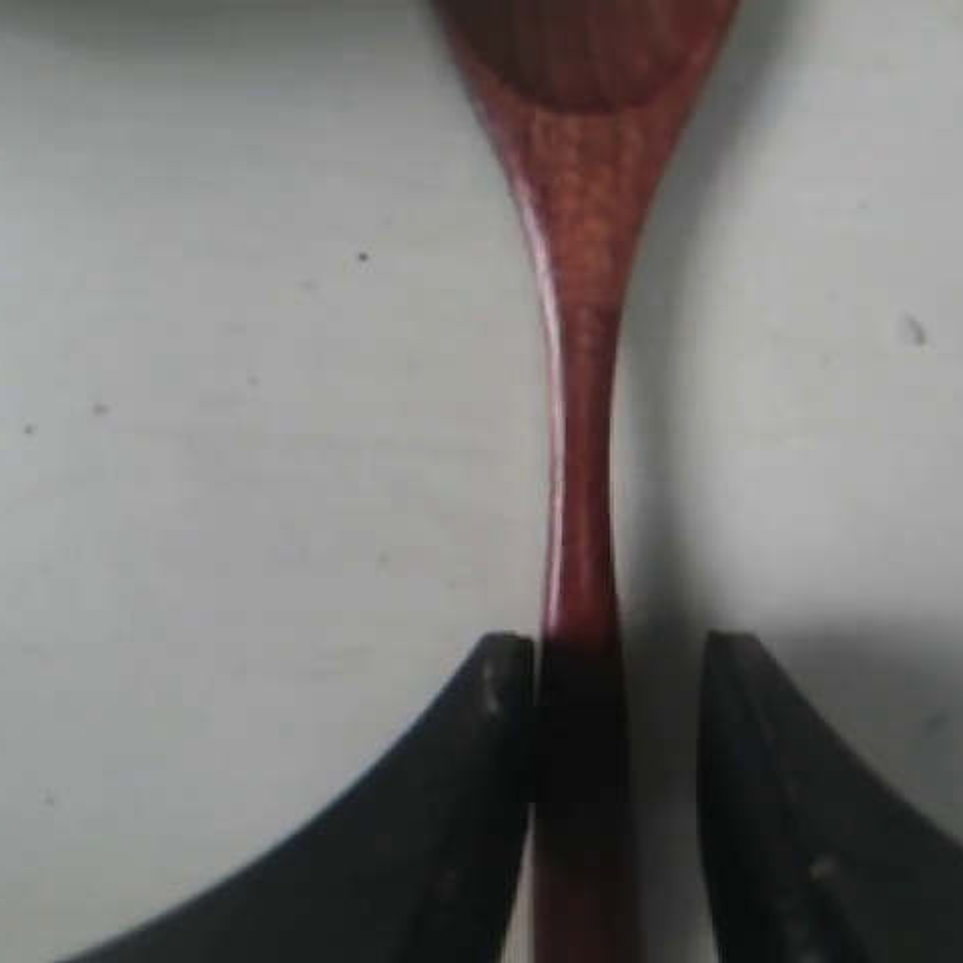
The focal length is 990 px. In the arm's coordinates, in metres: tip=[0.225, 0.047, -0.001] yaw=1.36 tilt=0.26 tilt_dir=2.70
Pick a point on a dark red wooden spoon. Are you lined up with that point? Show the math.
Dark red wooden spoon: at (584, 85)
Where the gripper would land: (624, 702)
Offset right in the image ≈ -0.006 m
Offset up in the image ≈ 0.073 m
Image right, in the arm's axes = (cos(yaw), sin(yaw)) = (cos(1.36), sin(1.36)) = (0.209, 0.978)
Image up, in the arm's axes = (-sin(yaw), cos(yaw)) = (-0.978, 0.209)
Move = offset right × image right + offset up × image up = -0.006 × (0.209, 0.978) + 0.073 × (-0.978, 0.209) = (-0.073, 0.009) m
New position = tip + move = (0.225, 0.047) + (-0.073, 0.009) = (0.152, 0.056) m
Length of the move = √((-0.073)² + 0.009²) = 0.074 m
Lined up (within 0.02 m)? 0.074 ≥ 0.02, so no
